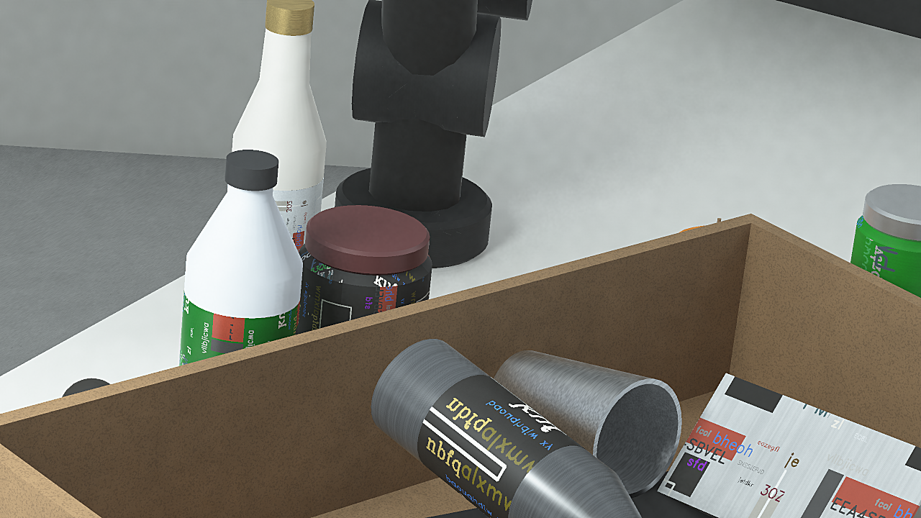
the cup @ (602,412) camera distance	1.76 m
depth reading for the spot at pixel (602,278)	1.92 m
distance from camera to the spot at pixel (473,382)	1.68 m
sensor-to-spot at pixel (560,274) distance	1.89 m
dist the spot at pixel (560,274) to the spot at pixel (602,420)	0.16 m
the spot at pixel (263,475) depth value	1.79 m
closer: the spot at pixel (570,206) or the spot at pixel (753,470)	the spot at pixel (753,470)
